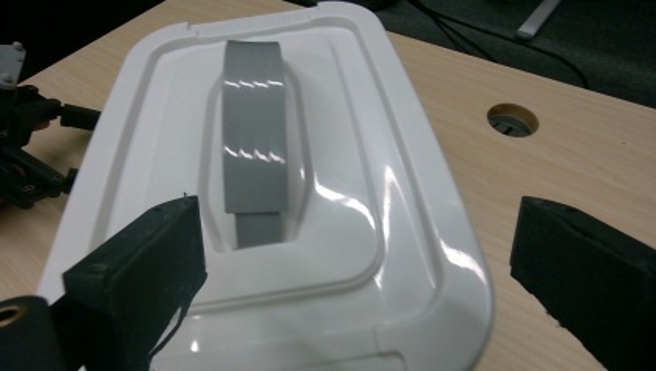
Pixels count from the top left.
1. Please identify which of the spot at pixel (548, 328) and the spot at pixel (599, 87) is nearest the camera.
the spot at pixel (548, 328)
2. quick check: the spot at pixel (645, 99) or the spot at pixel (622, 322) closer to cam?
the spot at pixel (622, 322)
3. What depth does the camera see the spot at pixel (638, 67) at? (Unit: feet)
about 4.3ft
